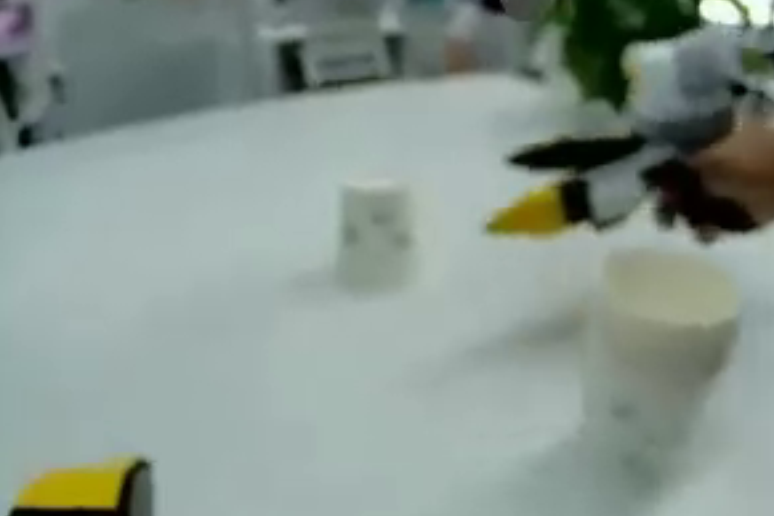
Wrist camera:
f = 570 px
Q: A pointer held at the plant should indicate the white paper cup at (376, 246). Which way in the image does it aim horizontally, left or right?
A: left
Q: If some code reports x(the white paper cup) > x(the plant) for this photo, which way across the image, left or right, does its x-axis run?
A: left
